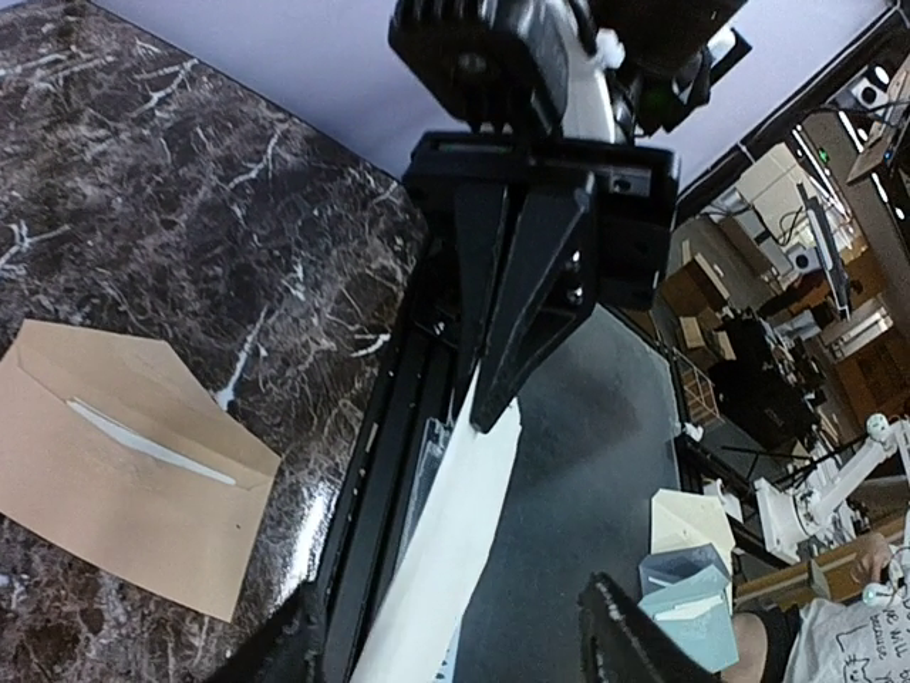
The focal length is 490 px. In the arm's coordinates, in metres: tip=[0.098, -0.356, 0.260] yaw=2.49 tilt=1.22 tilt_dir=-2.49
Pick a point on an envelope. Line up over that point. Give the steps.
Envelope: pixel (128, 468)
Spot straight below the gripper: (373, 621)
Offset right in the picture: about -0.087 m
Offset up in the picture: about 0.096 m
Picture right, in the arm's axes = (cos(yaw), sin(yaw)) = (cos(2.49), sin(2.49)) = (-0.795, 0.606)
Picture up, in the arm's axes = (-sin(yaw), cos(yaw)) = (-0.606, -0.795)
Move = offset right * picture right + offset up * picture up = -0.087 * (-0.795, 0.606) + 0.096 * (-0.606, -0.795) = (0.011, -0.129) m
Target = tip + move = (0.098, -0.356) + (0.011, -0.129) = (0.109, -0.485) m
Length of the move = sqrt(0.011^2 + (-0.129)^2) = 0.129 m
Lined up already (within 0.02 m)? 0.129 >= 0.02, so no
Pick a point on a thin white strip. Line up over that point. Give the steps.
Thin white strip: pixel (115, 430)
Spot straight below the gripper: (373, 621)
Offset right in the picture: about -0.104 m
Offset up in the picture: about 0.118 m
Picture right, in the arm's axes = (cos(yaw), sin(yaw)) = (cos(2.49), sin(2.49)) = (-0.795, 0.606)
Picture up, in the arm's axes = (-sin(yaw), cos(yaw)) = (-0.606, -0.795)
Move = offset right * picture right + offset up * picture up = -0.104 * (-0.795, 0.606) + 0.118 * (-0.606, -0.795) = (0.011, -0.157) m
Target = tip + move = (0.098, -0.356) + (0.011, -0.157) = (0.109, -0.513) m
Length of the move = sqrt(0.011^2 + (-0.157)^2) = 0.157 m
Lined up already (within 0.02 m)? 0.157 >= 0.02, so no
